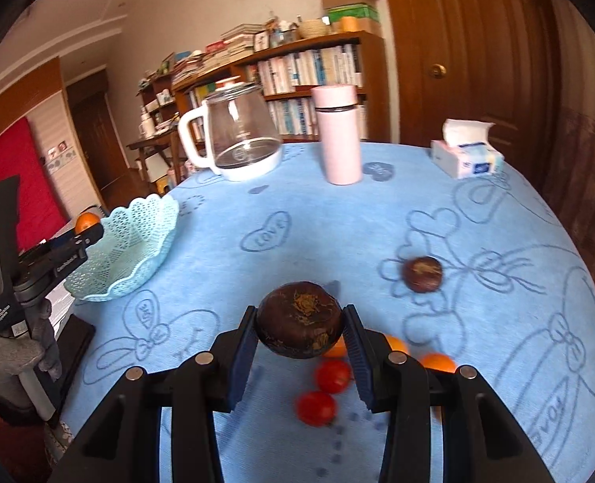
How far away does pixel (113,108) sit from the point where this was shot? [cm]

About 350.6 cm

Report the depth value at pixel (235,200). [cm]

About 39.6 cm

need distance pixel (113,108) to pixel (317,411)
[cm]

About 601.6 cm

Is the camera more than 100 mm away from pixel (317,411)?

Yes

